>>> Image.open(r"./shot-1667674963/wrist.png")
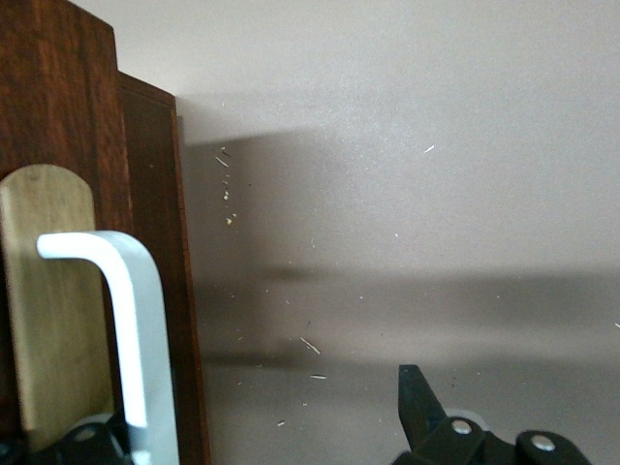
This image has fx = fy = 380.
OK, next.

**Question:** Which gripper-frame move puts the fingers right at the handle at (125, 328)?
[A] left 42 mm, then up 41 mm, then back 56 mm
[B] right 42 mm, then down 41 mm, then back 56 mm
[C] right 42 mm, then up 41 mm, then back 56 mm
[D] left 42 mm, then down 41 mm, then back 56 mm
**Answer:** A

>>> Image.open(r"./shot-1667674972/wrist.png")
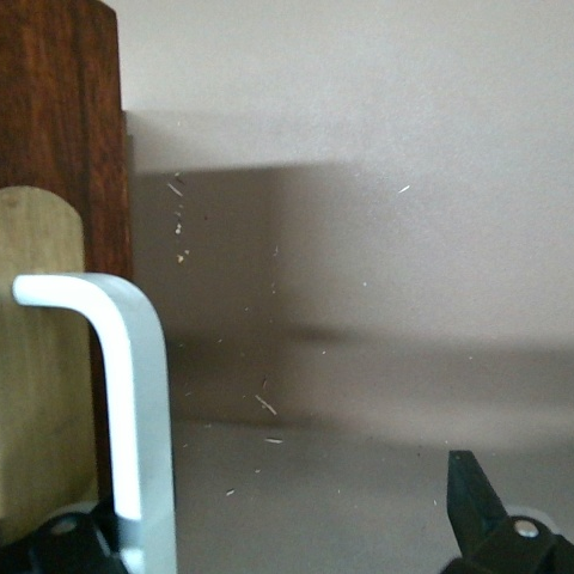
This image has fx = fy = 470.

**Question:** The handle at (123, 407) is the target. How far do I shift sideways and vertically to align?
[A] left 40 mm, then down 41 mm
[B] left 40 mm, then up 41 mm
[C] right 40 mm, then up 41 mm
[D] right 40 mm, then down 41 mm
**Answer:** B

